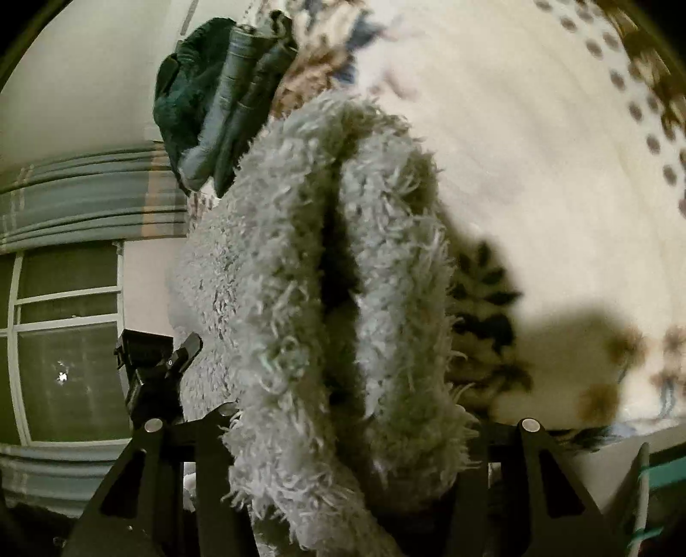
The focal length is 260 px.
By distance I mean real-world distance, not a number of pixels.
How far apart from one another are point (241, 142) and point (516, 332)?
0.47m

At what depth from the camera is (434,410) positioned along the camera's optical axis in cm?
6.1

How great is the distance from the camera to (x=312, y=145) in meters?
0.06

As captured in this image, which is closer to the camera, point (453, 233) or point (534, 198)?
point (534, 198)

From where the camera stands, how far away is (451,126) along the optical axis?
135 millimetres

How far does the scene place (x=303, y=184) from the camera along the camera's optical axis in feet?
0.20

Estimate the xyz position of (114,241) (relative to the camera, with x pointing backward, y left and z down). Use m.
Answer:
(-1.372, 1.627, -0.349)

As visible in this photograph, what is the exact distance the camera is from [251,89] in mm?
300

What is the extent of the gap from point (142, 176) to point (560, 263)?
7.412 ft

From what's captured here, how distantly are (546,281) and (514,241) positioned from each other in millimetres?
31

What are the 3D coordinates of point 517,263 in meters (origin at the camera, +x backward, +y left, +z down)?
(-0.131, -0.104, -0.016)

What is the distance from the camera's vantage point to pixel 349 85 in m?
0.18

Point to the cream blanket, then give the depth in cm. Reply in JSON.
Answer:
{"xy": [513, 149], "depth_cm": 11.4}

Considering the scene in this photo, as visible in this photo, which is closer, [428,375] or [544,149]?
[428,375]

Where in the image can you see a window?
[64,342]

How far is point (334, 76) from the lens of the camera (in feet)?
0.65

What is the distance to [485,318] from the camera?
150 millimetres

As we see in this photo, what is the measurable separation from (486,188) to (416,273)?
11.9cm
